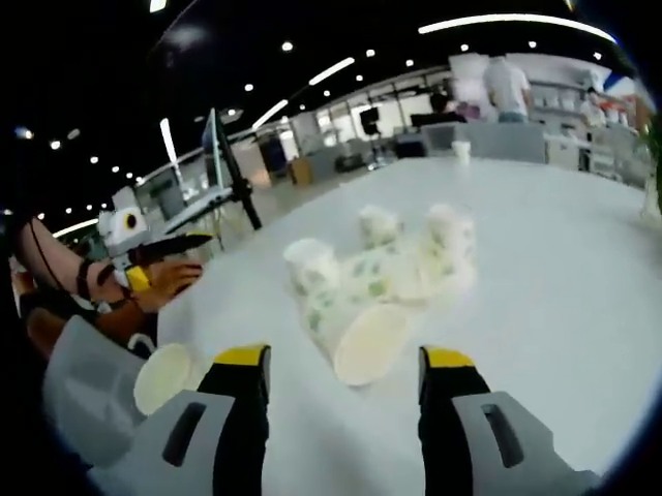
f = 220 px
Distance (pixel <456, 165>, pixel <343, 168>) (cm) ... 485.8
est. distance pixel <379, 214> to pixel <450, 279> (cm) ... 11.3
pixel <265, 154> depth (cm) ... 508.3
